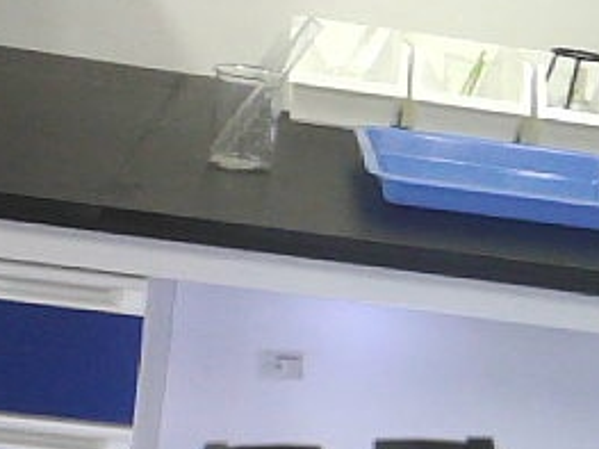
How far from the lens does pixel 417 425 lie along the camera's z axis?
140.6 cm

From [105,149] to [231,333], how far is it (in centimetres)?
34.0

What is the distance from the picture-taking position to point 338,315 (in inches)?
54.20

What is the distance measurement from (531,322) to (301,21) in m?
0.711

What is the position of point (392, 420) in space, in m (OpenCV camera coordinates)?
(0.117, 0.250, 1.411)

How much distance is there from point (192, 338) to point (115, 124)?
29.3 centimetres

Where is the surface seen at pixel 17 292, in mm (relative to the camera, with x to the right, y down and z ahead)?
(-250, 61, 996)

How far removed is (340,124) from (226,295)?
0.262 metres

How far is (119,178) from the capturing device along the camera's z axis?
1.044 meters

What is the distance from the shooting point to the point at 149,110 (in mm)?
1372

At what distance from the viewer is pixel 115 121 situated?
4.177 ft

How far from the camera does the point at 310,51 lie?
155.5cm

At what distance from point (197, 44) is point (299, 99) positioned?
1.038 feet

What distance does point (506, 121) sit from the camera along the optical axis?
1.410 meters

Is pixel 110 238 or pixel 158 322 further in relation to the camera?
pixel 158 322

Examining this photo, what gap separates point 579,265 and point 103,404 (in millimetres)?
447

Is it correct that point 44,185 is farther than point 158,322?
No

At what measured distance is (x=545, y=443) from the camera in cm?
142.0

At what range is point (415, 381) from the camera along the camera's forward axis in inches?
55.12

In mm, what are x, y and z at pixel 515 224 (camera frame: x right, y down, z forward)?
(208, 0, 1073)
